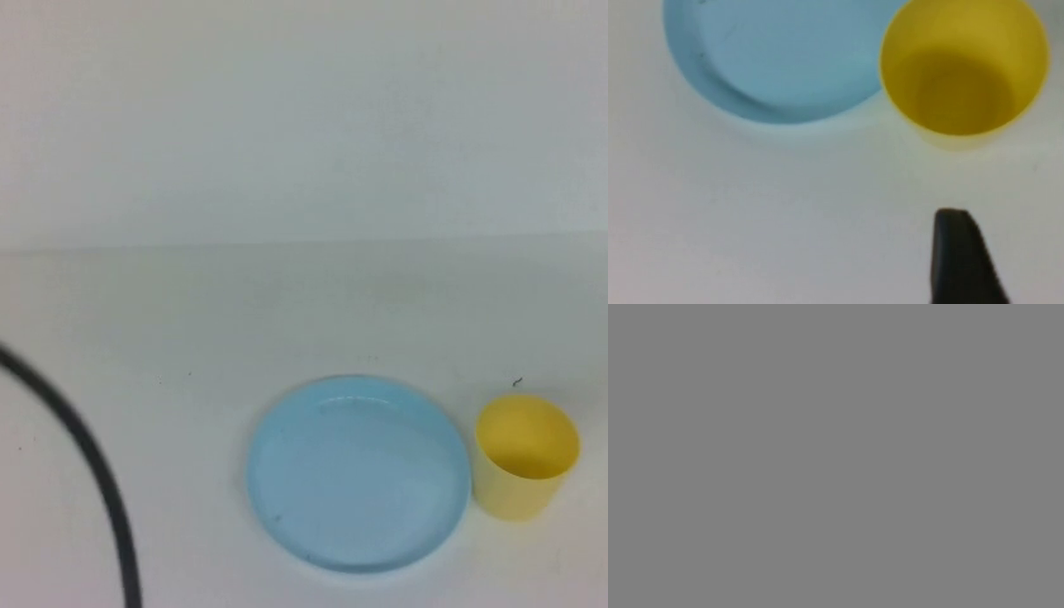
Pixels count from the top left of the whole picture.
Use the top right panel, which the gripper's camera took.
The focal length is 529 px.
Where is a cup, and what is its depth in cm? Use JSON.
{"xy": [962, 58], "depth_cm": 32.8}
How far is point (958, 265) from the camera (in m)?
0.087
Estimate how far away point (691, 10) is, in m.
0.387
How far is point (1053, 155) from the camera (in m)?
0.314
